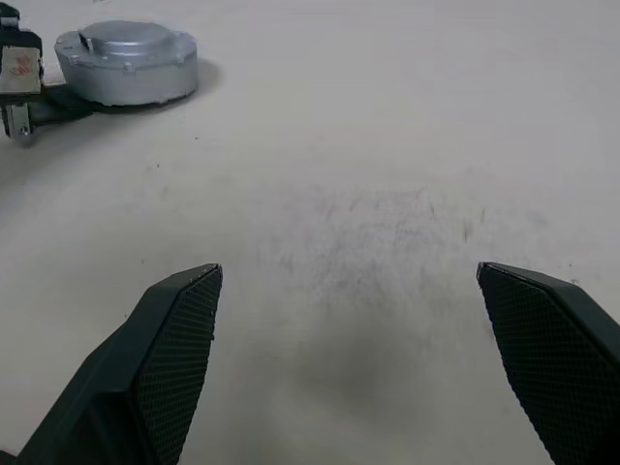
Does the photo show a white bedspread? No
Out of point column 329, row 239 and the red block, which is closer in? Can't see any red block
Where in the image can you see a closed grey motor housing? column 126, row 62
